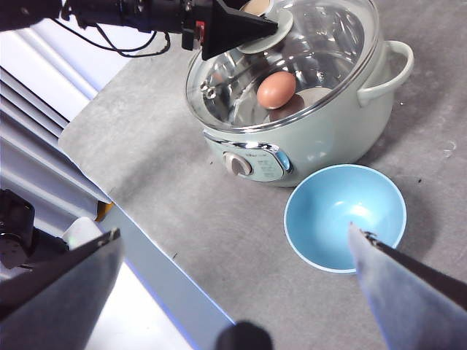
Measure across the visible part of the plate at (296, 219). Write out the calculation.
Physical span ≈ 12.1 cm
Edge pixels: (291, 247), (396, 186)
Apparent span = √((396 − 291)² + (247 − 186)²) = 121 px
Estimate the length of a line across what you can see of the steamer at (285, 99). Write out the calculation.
Physical span ≈ 22.0 cm
Edge pixels: (209, 145), (383, 40)
Apparent span = √((383 − 209)² + (145 − 40)²) = 203 px
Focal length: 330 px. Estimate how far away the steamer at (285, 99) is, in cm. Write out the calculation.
Depth = focal length × physical span / apparent span = 330 × 22.0 / 203 = 35.8 cm
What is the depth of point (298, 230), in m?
0.38
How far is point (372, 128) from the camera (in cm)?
37.3
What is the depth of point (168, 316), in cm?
43.1
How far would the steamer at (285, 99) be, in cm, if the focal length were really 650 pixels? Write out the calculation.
Depth = focal length × physical span / apparent span = 650 × 22.0 / 203 = 70.4 cm
